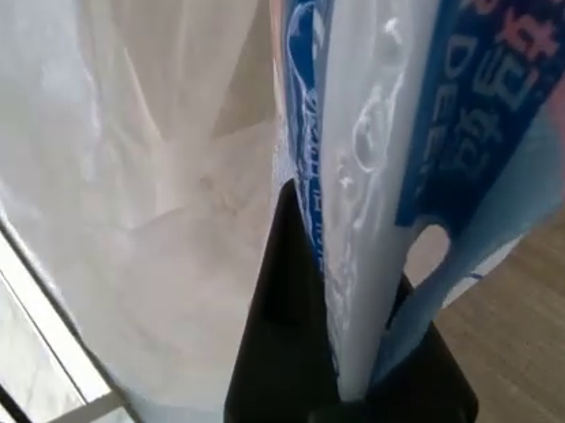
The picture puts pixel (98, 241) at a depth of 20.1 cm.
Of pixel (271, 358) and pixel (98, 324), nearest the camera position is pixel (271, 358).
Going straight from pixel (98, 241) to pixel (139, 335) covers 5.7 cm.
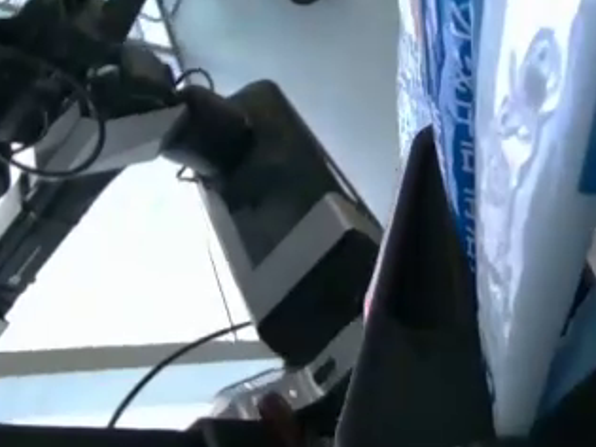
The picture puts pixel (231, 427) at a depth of 44.2 cm.
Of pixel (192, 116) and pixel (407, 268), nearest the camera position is pixel (407, 268).
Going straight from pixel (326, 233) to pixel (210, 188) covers 17.8 cm.
